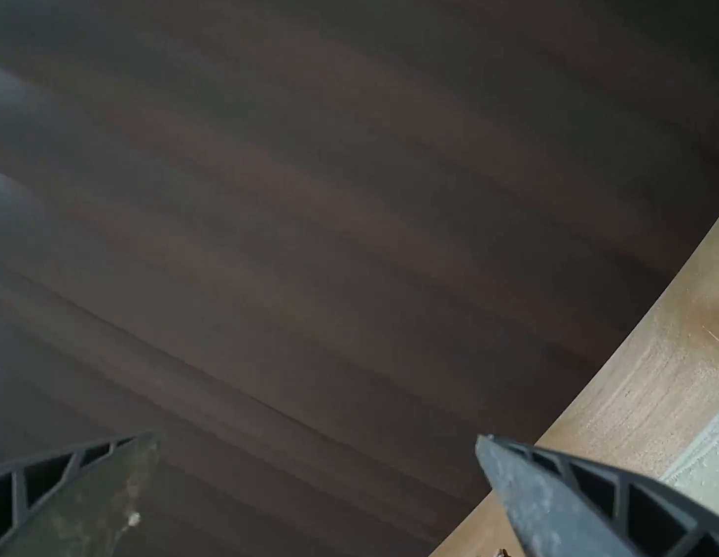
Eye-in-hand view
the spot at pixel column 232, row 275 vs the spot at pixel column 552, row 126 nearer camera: the spot at pixel column 552, row 126
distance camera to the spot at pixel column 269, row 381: 1091 mm
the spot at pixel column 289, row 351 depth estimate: 1052 mm
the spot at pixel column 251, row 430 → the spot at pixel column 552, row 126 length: 929 mm
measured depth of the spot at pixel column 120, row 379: 1167 mm
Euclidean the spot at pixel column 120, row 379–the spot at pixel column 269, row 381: 417 mm
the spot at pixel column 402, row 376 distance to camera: 1032 mm
